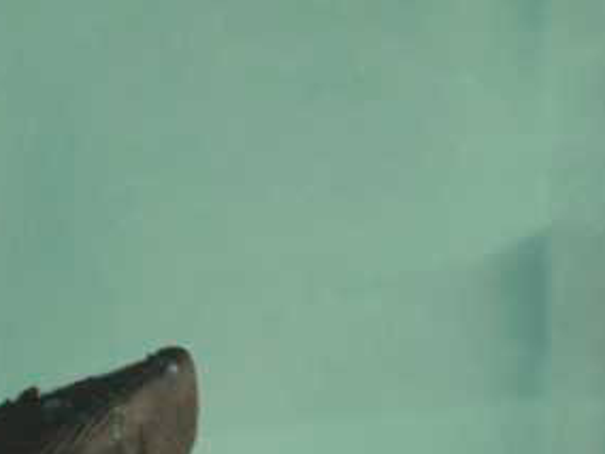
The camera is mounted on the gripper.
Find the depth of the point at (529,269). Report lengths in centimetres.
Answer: 39.7 centimetres
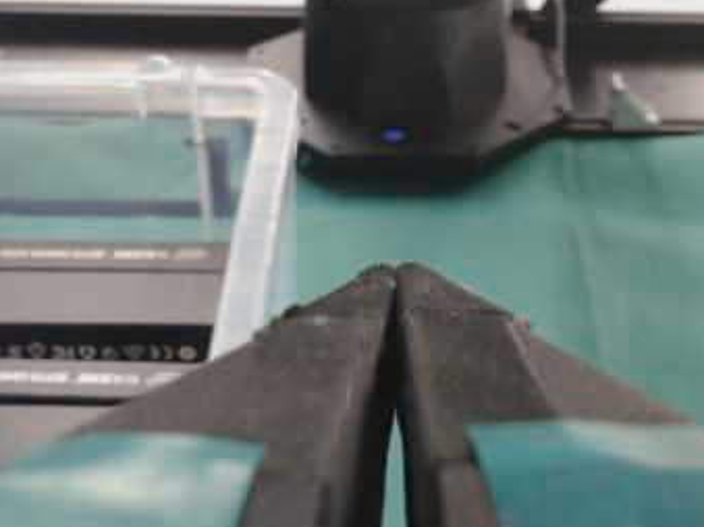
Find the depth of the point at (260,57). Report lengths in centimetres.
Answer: 82.3 centimetres
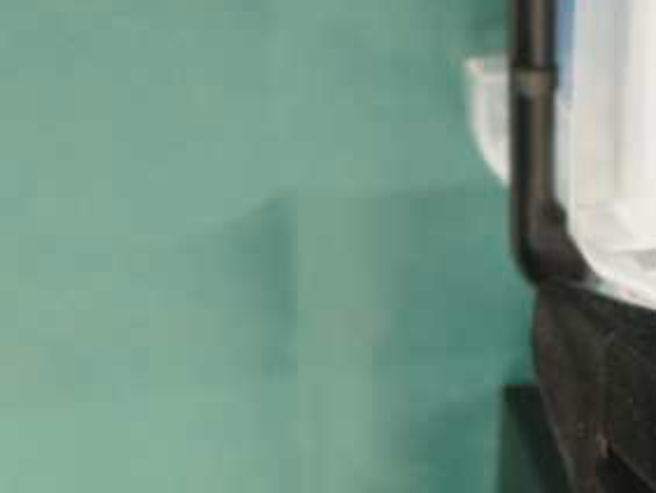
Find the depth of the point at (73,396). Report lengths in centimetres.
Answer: 41.8 centimetres
